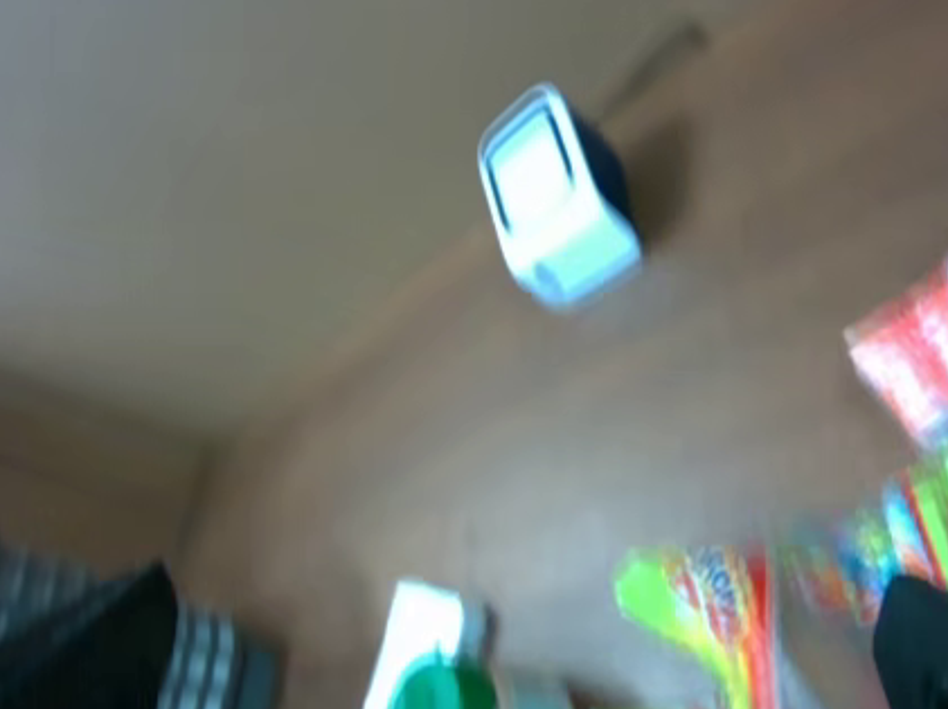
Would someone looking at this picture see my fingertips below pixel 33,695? No.
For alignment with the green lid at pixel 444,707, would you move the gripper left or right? Left.
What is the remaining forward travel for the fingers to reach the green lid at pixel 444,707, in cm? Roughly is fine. ~17 centimetres.
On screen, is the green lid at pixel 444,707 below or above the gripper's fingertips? Below.
